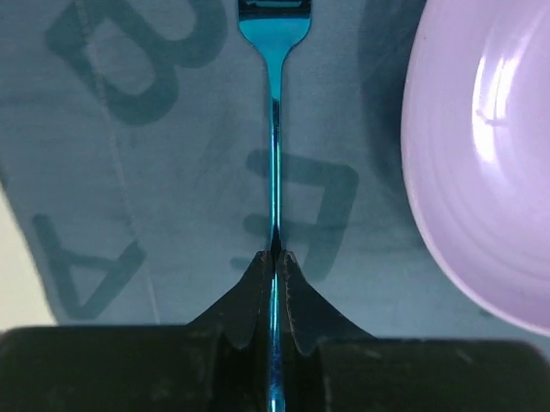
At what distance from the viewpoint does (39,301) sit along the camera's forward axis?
181 millimetres

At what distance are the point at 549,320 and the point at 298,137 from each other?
12.7cm

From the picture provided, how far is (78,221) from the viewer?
6.22 inches

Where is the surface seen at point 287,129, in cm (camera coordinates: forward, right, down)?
(13.8, 0.5, -2.8)

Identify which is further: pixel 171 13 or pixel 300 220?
pixel 300 220

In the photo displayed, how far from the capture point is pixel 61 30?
0.409 feet

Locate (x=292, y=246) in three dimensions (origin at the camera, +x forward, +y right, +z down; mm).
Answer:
(161, 7, 17)

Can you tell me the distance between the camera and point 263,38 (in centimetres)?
12.2

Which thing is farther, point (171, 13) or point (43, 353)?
point (171, 13)

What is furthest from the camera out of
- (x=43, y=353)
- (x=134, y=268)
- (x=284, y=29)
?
(x=134, y=268)

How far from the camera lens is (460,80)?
4.88 inches

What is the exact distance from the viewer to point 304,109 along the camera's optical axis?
135 millimetres

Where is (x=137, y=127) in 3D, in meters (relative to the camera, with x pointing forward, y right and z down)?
(0.139, -0.051, -0.029)

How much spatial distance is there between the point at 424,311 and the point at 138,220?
5.36 inches

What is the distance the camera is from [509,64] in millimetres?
124

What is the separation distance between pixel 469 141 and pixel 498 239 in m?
0.045

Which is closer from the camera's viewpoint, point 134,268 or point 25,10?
point 25,10

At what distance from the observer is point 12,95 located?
13.5cm

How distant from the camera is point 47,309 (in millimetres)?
183

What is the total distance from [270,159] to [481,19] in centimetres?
8.1

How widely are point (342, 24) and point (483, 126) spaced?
0.060 meters

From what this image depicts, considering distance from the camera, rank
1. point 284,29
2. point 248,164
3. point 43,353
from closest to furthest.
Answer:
point 43,353 < point 284,29 < point 248,164
